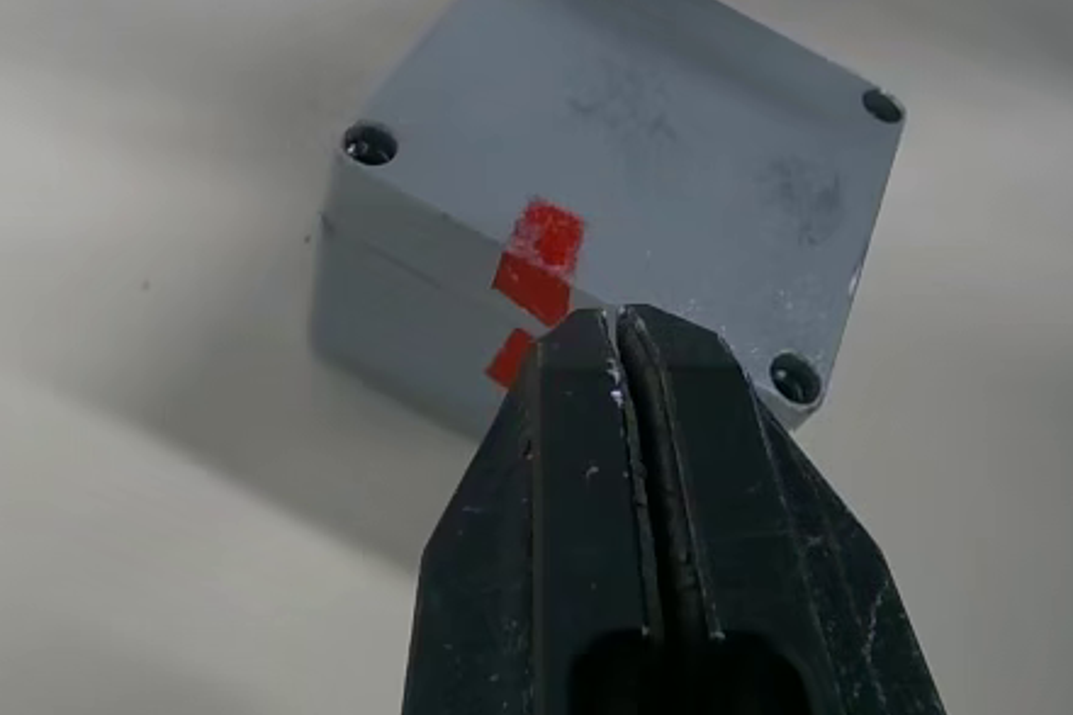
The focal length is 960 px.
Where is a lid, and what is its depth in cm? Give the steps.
Position in the image: (643, 156)
Edges: (412, 56), (854, 276)
Size in the image = sqrt((854 - 412)**2 + (276 - 56)**2) = 494 px
True size ~ 7.4 cm
Distance = focal length * true size / size in the image = 960 * 7.4 / 494 = 14.4 cm
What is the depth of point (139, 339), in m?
0.16
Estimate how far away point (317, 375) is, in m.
0.16
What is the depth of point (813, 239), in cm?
14.5
